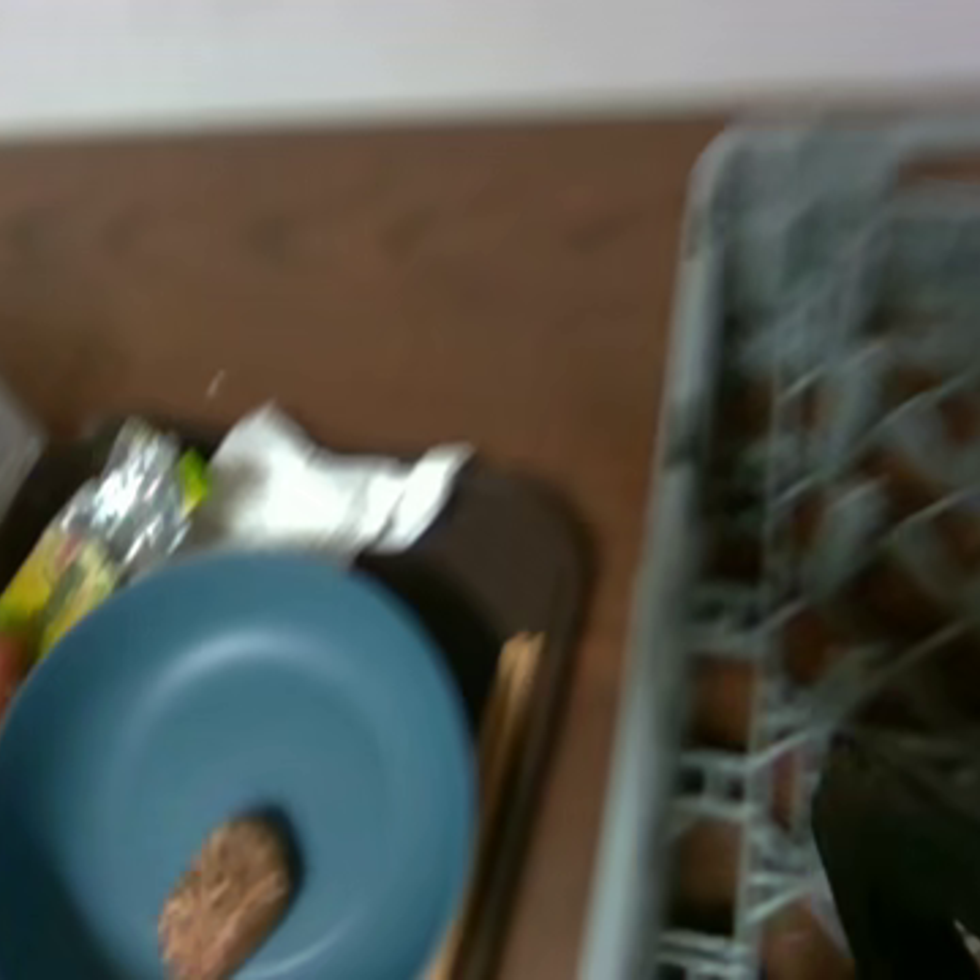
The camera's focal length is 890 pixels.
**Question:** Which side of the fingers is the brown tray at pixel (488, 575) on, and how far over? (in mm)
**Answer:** right by 52 millimetres

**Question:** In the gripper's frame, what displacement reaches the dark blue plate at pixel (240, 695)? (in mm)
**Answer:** left by 58 millimetres, down by 176 millimetres and forward by 245 millimetres

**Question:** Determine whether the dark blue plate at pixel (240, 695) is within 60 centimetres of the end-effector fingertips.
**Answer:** yes

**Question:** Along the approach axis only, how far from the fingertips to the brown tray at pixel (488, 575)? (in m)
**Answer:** about 0.269 metres

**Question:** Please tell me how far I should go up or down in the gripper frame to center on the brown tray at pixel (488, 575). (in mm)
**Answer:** down by 128 millimetres

